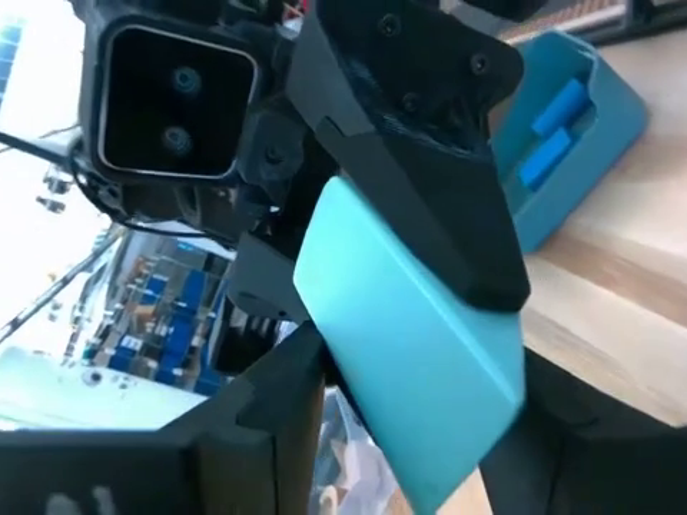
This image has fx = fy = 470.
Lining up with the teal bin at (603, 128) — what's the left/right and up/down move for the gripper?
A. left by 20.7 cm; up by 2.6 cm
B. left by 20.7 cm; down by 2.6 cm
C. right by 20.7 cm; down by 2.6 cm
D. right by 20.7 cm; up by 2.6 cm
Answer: D. right by 20.7 cm; up by 2.6 cm
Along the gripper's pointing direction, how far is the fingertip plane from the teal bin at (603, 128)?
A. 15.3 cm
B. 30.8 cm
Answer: B. 30.8 cm
